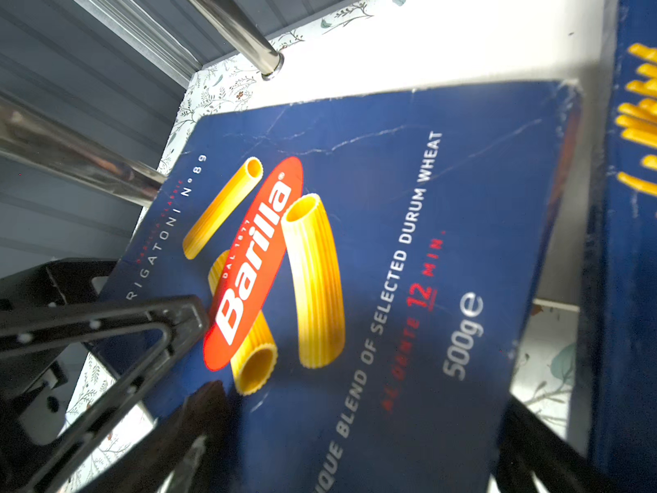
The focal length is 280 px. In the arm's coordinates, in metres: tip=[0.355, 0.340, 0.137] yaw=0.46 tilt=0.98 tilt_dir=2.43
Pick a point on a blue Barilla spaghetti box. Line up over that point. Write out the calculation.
Blue Barilla spaghetti box: pixel (352, 221)
Where the gripper would land: (350, 398)
Offset right in the image ≈ 0.012 m
Offset up in the image ≈ 0.052 m
Image right, in the arm's axes = (cos(yaw), sin(yaw)) = (cos(0.46), sin(0.46)) = (0.896, 0.444)
Image up, in the arm's axes = (-sin(yaw), cos(yaw)) = (-0.444, 0.896)
Move = offset right × image right + offset up × image up = 0.012 × (0.896, 0.444) + 0.052 × (-0.444, 0.896) = (-0.012, 0.052) m
Target = tip + move = (0.355, 0.340) + (-0.012, 0.052) = (0.343, 0.392) m
Length of the move = √((-0.012)² + 0.052²) = 0.053 m
Lined up before the move (within 0.02 m)? 0.053 ≥ 0.02, so no
